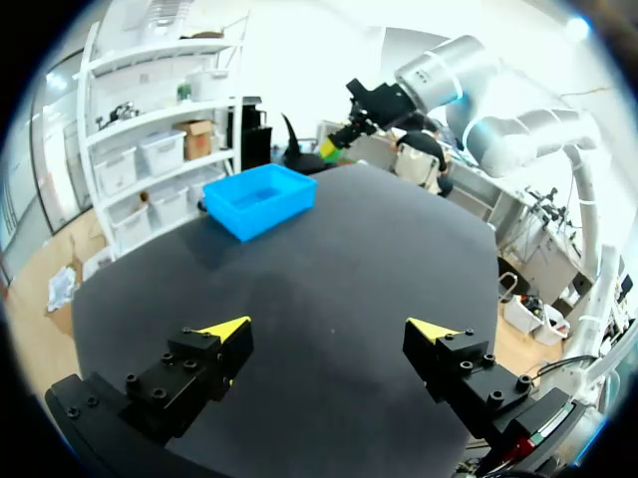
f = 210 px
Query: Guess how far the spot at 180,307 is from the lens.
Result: 0.252 m
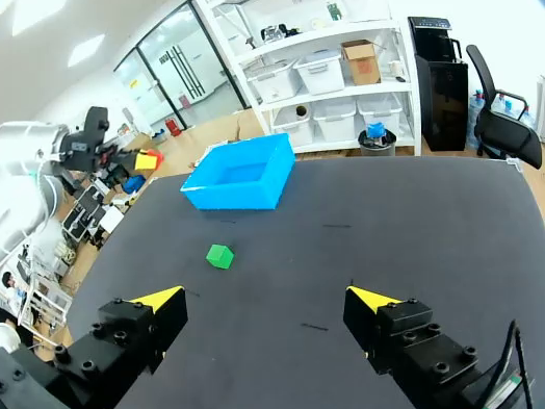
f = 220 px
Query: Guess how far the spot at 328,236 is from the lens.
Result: 0.330 m
